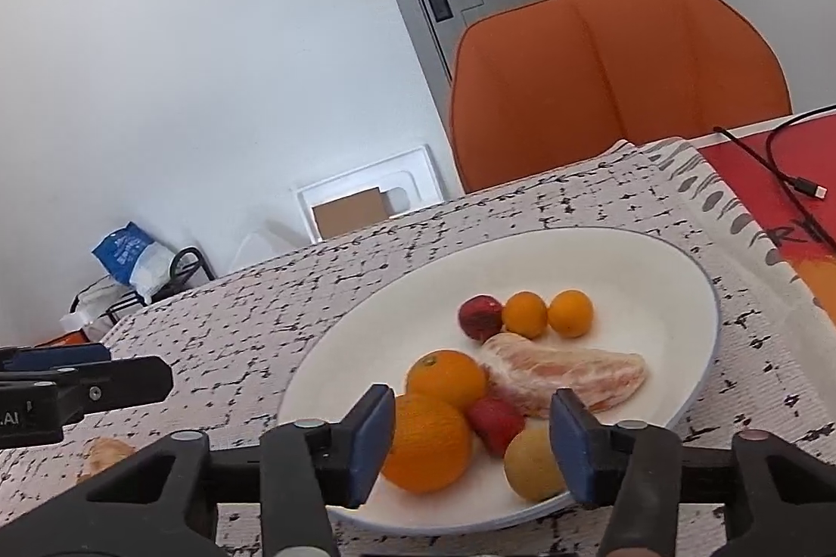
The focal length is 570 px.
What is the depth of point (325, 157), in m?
1.77
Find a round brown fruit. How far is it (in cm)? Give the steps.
Pixel: (480, 315)
Endpoints: (461, 329), (502, 305)
Apparent span = √((502 - 461)² + (329 - 305)²) = 48 px
Physical span ≈ 2.5 cm
Distance from the camera = focal length · physical span / apparent span = 570 · 2.5 / 48 = 29.7 cm
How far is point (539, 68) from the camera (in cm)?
73.8
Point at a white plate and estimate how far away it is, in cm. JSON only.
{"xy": [657, 301], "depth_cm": 25.6}
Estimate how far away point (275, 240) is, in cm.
178.0
